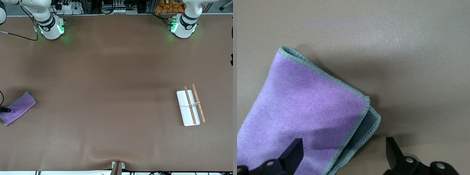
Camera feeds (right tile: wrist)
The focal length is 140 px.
Is the towel seen at (310, 109) left or right of the robot hand?
Left

What depth would a depth sensor at the camera report for the towel seen at (310, 109) in cm? A rough figure will do.
16 cm

What vertical offset, in the gripper frame, lies between the towel seen at (310, 109) and the gripper's approach axis in cm? A rough figure will do.
4 cm up

